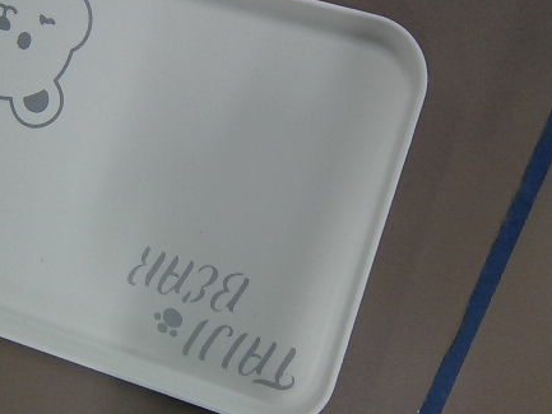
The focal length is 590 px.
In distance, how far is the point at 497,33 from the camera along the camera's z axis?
0.990 ft

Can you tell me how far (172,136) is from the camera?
318mm

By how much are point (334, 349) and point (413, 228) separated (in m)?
0.076

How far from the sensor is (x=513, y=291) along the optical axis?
0.311 metres

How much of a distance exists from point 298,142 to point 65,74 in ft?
0.444

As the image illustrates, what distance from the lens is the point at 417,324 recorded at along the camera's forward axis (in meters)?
0.316

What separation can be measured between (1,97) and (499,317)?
0.969ft

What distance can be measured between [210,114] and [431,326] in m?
0.162

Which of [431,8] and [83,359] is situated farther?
[83,359]

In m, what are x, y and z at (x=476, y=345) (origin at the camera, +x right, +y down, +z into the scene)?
(0.103, 0.072, 0.314)

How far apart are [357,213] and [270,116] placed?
0.225 ft

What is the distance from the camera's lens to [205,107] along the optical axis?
31.6 centimetres

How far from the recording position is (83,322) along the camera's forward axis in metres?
0.330

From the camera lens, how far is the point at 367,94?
0.307 m

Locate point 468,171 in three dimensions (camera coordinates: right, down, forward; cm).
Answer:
(9.8, -1.8, 30.7)

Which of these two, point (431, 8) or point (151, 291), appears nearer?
point (431, 8)

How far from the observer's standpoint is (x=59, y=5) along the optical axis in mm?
318

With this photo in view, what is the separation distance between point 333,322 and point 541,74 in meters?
0.165

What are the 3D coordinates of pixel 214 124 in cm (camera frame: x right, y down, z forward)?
(-3.3, -4.5, 31.6)

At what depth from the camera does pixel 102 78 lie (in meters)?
0.319
